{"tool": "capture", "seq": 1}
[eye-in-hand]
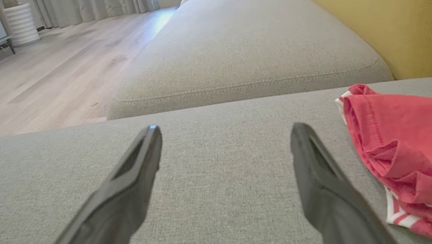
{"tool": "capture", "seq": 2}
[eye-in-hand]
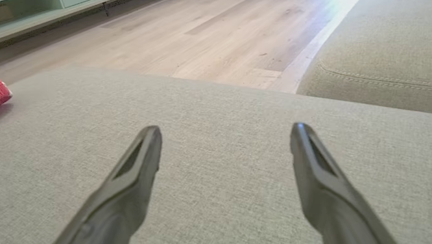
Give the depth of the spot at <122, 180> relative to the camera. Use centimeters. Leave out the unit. 8.6
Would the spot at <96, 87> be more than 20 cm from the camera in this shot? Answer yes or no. yes
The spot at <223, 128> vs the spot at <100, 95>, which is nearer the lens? spot at <223, 128>
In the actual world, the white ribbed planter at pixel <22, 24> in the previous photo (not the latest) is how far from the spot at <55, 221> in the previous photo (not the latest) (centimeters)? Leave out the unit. 334.3
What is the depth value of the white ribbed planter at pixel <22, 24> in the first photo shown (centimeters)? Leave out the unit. 297.7
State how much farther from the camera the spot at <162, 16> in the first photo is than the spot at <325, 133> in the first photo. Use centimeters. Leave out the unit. 283.2
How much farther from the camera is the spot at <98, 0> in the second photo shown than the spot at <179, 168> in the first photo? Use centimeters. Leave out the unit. 182.9
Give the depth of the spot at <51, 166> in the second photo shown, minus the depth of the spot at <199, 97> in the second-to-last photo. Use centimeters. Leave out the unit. -30.3
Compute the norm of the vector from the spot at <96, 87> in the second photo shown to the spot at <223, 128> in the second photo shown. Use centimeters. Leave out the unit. 22.8
